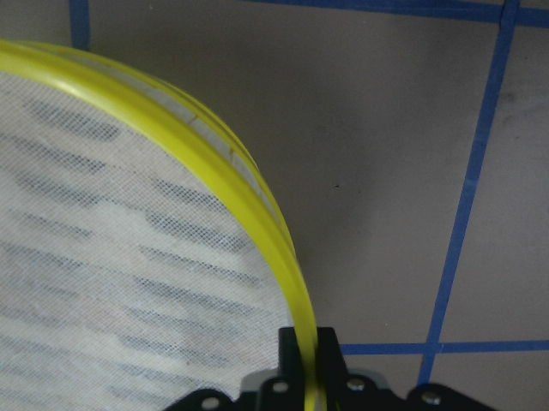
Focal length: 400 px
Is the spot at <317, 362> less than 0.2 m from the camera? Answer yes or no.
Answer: Yes
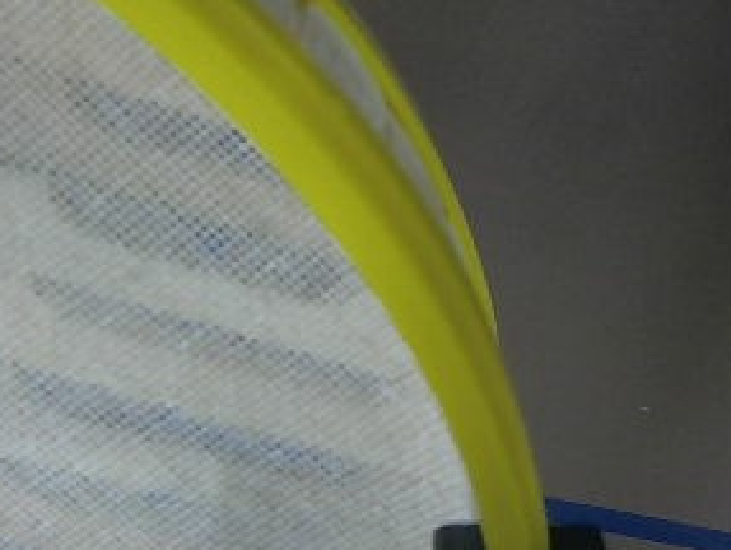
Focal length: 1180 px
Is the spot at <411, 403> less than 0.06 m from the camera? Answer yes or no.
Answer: No
